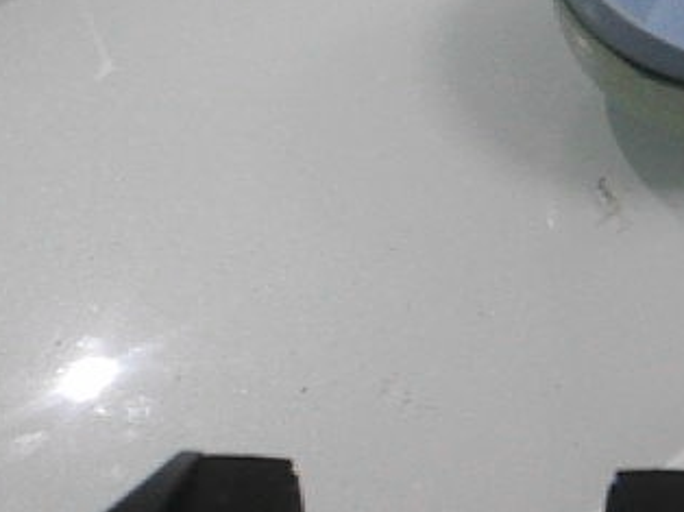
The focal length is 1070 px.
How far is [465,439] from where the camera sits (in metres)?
0.347

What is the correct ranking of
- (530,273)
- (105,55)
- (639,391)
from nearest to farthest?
(639,391) → (530,273) → (105,55)

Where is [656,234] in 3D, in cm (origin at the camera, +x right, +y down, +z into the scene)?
(11.3, -0.8, 37.5)

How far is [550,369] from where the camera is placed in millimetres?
355

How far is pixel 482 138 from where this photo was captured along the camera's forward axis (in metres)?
0.408

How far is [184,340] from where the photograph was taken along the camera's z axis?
38.1 cm

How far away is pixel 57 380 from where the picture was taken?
37.9cm

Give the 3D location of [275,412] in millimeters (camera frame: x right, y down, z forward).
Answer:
(-22, 53, 361)

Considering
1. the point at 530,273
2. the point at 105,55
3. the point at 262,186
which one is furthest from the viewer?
the point at 105,55

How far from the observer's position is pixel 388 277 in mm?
382

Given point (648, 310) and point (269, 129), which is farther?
point (269, 129)

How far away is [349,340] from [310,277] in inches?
1.17

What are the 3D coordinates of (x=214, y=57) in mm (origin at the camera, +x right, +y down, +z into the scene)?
(-51, -80, 446)

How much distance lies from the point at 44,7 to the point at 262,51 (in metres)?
0.099

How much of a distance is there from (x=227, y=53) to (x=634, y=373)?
8.34 inches

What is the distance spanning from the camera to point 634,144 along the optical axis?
396 millimetres

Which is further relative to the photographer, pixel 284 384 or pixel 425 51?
pixel 425 51

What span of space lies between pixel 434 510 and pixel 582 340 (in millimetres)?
78

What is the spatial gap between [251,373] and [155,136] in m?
0.112

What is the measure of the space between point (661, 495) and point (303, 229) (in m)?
0.300

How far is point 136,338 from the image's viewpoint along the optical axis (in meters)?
0.383

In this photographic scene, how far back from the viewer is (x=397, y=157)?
1.340 feet

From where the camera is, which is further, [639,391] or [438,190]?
[438,190]
